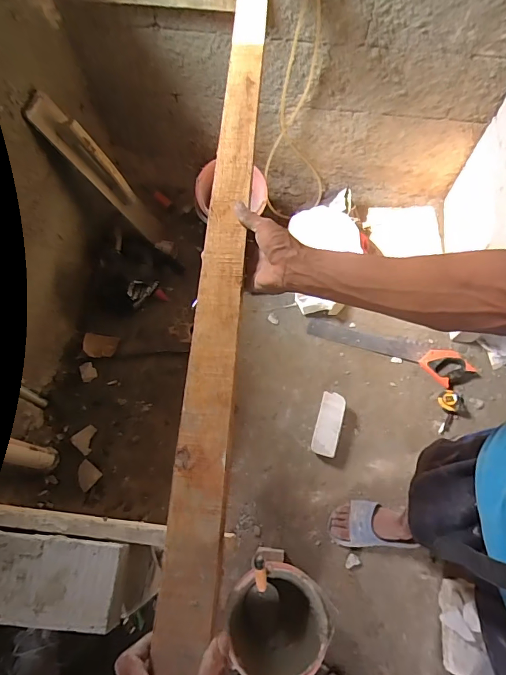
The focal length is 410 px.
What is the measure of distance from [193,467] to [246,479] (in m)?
0.886

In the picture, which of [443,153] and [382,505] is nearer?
[382,505]

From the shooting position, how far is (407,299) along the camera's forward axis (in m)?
0.421

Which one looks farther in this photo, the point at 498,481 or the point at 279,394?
the point at 279,394

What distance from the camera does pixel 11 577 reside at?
1.297ft

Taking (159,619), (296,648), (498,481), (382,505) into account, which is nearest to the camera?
(159,619)

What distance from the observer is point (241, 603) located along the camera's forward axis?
106.9 cm

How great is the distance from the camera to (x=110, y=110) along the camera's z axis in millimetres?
1547

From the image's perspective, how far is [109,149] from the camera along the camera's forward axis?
5.475 ft

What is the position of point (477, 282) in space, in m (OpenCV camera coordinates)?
(0.214, -0.052, 0.385)

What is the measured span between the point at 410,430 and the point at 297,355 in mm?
450

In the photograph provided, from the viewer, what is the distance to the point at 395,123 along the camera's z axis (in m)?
1.409

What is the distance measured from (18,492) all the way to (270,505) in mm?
764

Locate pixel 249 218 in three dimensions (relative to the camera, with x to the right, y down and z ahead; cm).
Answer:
(-0.4, -15.8, 53.7)

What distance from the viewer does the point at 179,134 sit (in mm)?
1629

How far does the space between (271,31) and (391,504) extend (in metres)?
1.482

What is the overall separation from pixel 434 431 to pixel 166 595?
1.170 meters

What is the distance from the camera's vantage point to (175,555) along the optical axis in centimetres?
40.2

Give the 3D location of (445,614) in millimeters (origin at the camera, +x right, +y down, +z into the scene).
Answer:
(502, 720, 1055)

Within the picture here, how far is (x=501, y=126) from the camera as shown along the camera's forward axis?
49.54 inches

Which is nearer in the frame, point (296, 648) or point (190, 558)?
point (190, 558)

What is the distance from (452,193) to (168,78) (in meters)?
1.151

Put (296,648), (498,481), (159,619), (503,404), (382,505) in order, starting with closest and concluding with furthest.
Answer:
(159,619) < (498,481) < (296,648) < (382,505) < (503,404)
